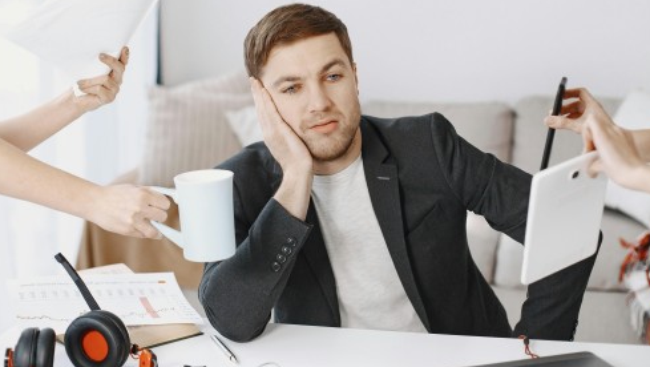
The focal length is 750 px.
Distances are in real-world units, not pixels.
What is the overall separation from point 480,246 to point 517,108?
84 cm

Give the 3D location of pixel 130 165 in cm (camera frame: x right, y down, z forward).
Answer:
(-92, -8, 351)

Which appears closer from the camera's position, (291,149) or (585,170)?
(585,170)

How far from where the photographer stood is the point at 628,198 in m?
2.74

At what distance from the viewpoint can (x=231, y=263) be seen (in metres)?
1.31

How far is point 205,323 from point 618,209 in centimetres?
199

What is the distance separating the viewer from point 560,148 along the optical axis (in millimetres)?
2992

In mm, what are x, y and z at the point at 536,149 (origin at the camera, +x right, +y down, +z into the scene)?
(873, -140, 3080)

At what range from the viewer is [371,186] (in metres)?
1.53

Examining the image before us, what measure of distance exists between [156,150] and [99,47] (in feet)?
5.89

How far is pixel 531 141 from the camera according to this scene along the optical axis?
3.10 m

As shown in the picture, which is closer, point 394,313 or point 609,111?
point 394,313

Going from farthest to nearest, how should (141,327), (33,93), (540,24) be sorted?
(540,24), (33,93), (141,327)

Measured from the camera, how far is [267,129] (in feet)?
4.74

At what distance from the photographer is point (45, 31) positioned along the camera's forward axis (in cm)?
115

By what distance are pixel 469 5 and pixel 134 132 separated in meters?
1.65

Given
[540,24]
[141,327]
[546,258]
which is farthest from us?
[540,24]

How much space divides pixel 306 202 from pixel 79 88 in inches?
19.2

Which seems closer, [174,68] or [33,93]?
[33,93]

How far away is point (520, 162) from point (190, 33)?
1.70 m

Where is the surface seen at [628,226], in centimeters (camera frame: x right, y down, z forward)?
(110, 16, 270)

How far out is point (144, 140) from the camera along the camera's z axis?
306 centimetres

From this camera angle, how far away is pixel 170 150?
118 inches
